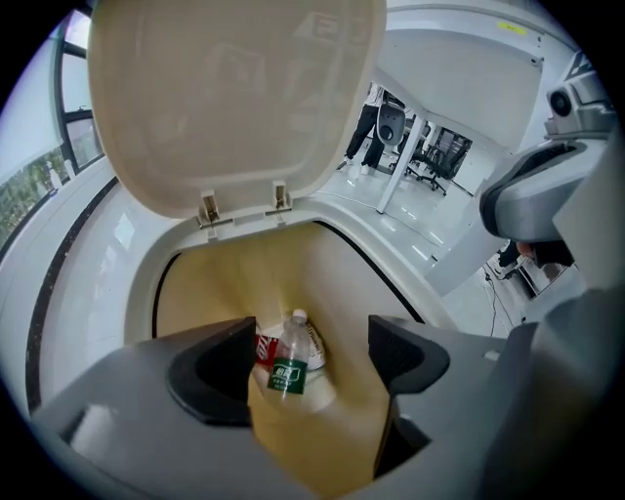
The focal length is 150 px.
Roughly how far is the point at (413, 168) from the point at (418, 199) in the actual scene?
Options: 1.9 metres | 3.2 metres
1.9 metres
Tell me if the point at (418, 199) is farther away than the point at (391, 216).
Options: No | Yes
Yes
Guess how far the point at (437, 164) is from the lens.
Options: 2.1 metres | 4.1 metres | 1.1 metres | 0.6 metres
2.1 metres
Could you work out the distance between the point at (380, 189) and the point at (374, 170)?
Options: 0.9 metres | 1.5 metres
0.9 metres
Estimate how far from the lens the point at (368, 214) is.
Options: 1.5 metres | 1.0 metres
1.0 metres
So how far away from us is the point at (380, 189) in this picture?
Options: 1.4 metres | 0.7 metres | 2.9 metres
1.4 metres
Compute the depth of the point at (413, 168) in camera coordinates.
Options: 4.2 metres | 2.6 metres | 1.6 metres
2.6 metres
